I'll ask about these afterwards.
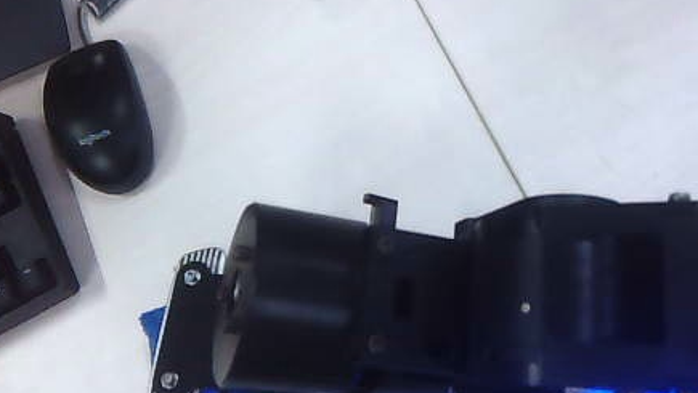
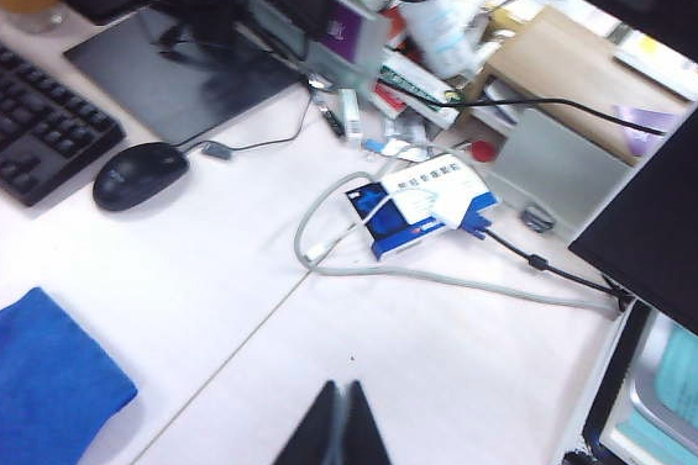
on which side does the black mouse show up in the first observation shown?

left

